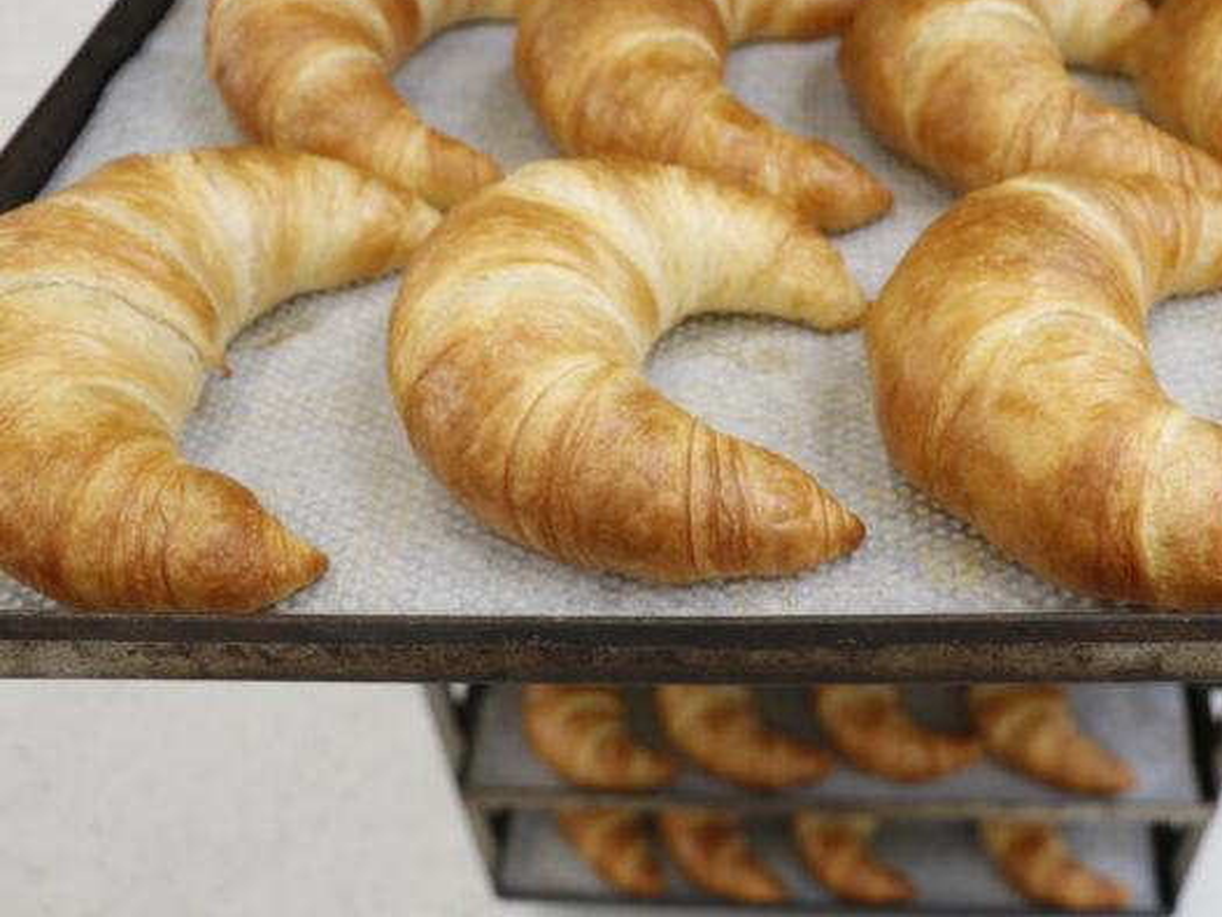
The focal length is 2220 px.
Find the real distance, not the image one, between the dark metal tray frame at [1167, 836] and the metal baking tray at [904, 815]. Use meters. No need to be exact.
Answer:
Estimated: 0.2 m.
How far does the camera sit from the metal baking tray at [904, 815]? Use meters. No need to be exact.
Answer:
About 1.3 m from the camera.
